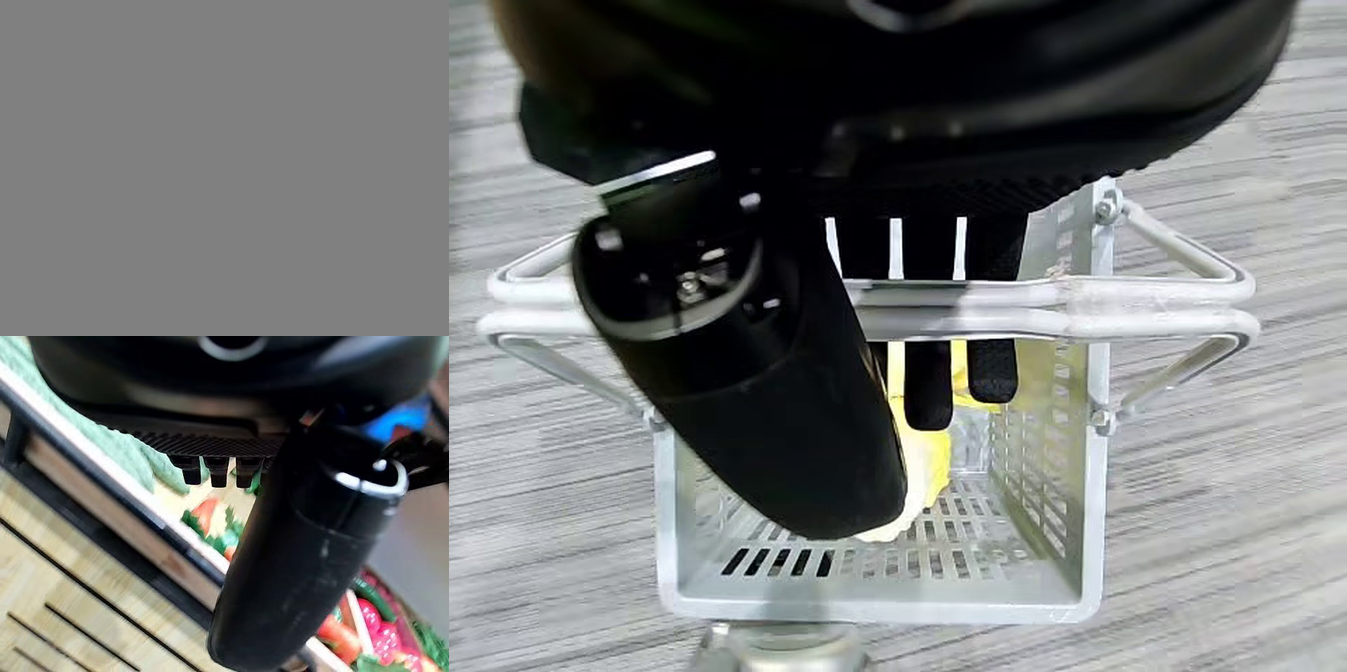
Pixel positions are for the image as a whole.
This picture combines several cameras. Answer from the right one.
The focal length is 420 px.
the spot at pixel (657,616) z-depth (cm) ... 54.2
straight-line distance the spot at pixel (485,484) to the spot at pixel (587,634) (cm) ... 24.9
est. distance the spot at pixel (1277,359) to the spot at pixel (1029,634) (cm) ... 57.3
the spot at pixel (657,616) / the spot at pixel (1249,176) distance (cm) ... 117.8
